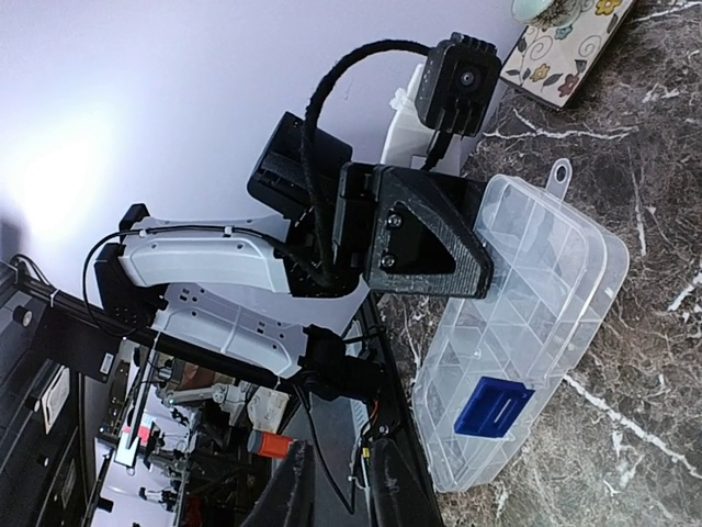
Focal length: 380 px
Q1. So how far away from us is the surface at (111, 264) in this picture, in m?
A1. 0.323 meters or so.

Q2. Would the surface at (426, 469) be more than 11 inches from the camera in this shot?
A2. yes

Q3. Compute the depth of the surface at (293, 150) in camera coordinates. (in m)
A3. About 0.250 meters.

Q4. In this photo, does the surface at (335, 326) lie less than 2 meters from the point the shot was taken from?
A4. yes

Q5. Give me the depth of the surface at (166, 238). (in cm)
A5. Depth: 33.6 centimeters.

